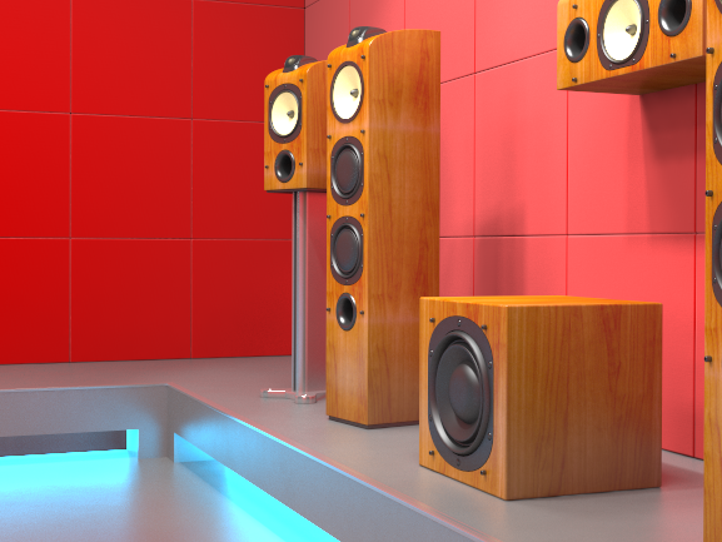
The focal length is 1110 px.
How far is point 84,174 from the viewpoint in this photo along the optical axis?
4.42 meters

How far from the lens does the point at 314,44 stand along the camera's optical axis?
15.3 feet

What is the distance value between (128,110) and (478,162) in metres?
1.73

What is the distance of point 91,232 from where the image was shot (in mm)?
4432

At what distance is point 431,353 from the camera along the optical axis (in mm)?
2327

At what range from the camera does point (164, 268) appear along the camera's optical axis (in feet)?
14.9

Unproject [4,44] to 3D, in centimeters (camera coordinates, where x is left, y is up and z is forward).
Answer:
(140, 89, 428)

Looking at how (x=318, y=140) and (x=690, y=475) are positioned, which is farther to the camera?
(x=318, y=140)

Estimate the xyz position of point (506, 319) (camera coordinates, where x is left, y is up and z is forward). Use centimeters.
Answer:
(-27, -9, 205)

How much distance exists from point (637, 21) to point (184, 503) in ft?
5.74

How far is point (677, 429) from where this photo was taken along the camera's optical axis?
2559mm

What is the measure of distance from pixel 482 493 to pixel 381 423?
769 mm

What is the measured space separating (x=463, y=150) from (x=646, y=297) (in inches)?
39.1

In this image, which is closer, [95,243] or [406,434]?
[406,434]

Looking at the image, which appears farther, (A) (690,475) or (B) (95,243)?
(B) (95,243)

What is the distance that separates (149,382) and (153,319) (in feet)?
2.56

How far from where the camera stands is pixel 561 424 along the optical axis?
82.8 inches

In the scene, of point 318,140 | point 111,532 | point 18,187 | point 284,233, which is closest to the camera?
point 111,532

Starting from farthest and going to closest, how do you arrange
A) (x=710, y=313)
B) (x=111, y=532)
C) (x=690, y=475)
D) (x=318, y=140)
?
(x=318, y=140)
(x=111, y=532)
(x=690, y=475)
(x=710, y=313)

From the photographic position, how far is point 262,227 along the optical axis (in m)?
4.72

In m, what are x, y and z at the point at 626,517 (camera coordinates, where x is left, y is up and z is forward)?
(-0.46, -0.43, 1.95)

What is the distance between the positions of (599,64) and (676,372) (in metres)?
0.72

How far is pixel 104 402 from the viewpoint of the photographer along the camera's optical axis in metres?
3.68
